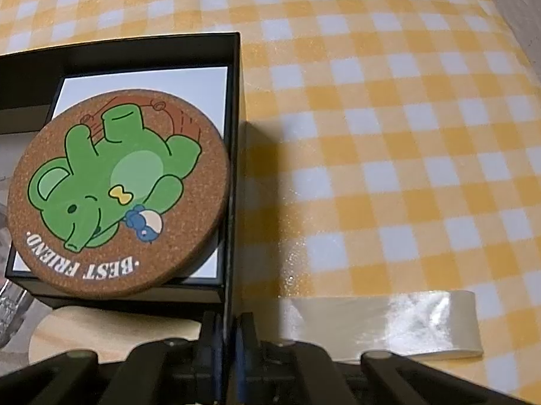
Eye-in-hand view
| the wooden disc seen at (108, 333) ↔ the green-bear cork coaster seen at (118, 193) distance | 6.1 cm |
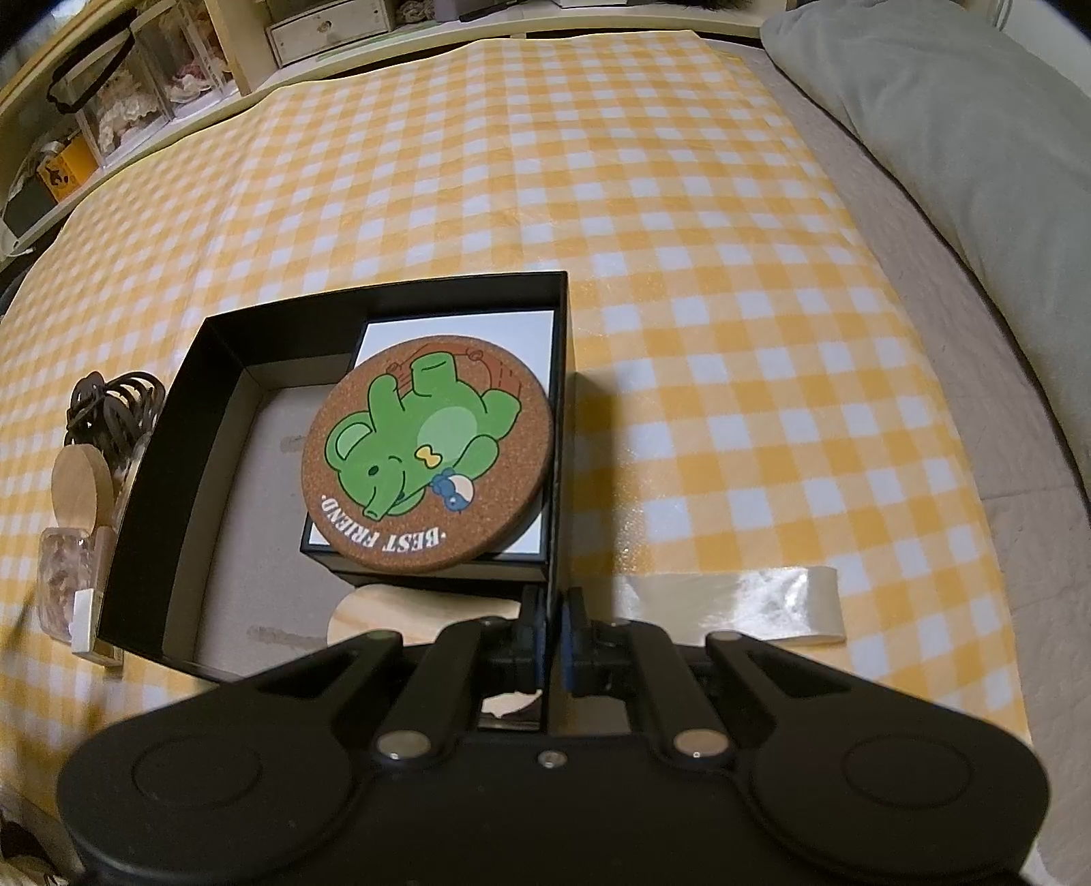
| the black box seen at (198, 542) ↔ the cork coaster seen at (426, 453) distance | 15.3 cm |
